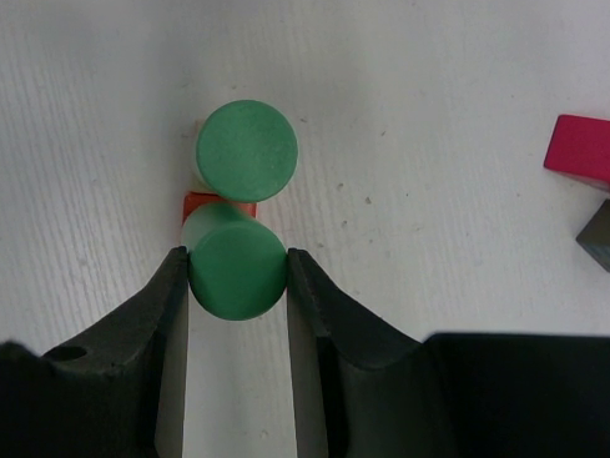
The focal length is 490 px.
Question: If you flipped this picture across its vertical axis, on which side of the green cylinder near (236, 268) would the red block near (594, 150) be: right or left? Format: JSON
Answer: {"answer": "left"}

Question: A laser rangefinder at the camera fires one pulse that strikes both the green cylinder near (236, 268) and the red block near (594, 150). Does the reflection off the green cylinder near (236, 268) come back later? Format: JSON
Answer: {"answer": "no"}

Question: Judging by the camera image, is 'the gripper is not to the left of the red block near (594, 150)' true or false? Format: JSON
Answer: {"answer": "false"}

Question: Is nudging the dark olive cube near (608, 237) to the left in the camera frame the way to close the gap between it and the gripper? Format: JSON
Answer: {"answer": "yes"}

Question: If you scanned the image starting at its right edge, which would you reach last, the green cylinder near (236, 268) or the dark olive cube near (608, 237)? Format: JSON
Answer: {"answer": "the green cylinder"}

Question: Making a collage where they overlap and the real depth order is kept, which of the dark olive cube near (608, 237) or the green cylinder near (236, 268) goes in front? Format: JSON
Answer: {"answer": "the green cylinder"}

